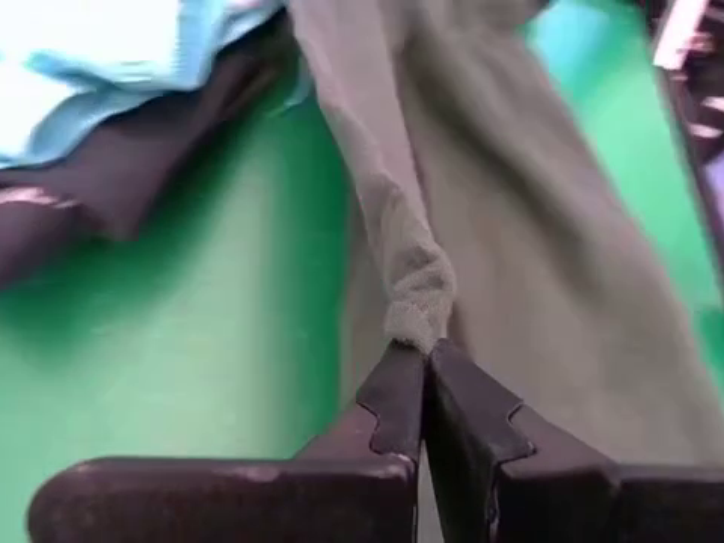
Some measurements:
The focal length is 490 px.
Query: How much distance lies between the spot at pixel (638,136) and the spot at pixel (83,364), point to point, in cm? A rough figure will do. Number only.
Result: 45
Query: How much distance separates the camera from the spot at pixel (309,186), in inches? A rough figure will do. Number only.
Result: 12
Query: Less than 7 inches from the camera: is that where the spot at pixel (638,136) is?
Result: no
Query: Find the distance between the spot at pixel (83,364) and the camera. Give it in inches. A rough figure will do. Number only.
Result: 9
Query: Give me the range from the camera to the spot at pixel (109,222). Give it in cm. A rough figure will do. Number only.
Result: 20
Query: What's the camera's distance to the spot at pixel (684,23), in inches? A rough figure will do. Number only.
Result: 19
